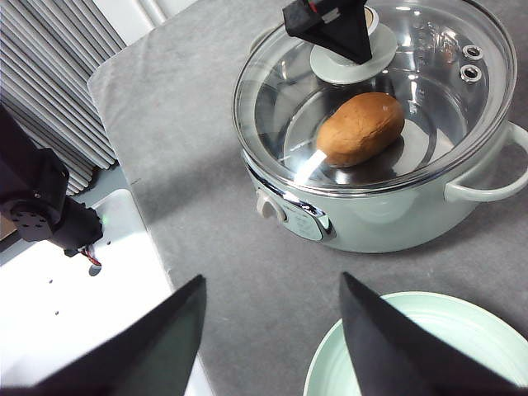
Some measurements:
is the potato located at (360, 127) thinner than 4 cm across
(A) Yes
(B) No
(B)
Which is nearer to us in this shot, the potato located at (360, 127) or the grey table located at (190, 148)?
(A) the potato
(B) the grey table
(A)
